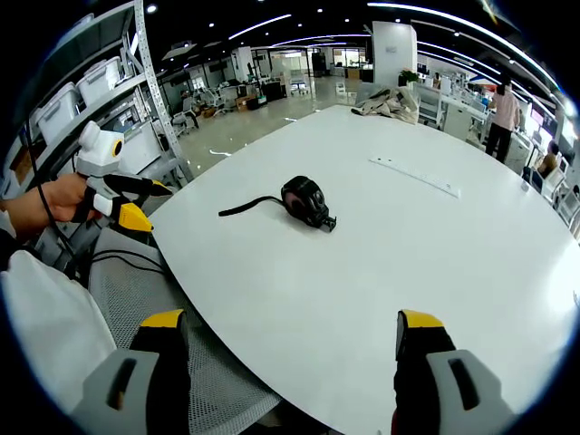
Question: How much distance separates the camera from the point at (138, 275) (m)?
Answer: It's 0.277m away.

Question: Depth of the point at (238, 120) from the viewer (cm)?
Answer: Close to 343.6cm.

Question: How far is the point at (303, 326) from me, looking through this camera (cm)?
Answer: 25.2cm, roughly.

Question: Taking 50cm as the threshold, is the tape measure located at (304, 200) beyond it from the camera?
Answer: No.

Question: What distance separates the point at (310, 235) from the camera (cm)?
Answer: It's roughly 36.4cm from the lens.

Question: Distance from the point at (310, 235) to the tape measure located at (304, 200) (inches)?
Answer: Straight line: 2.7in.

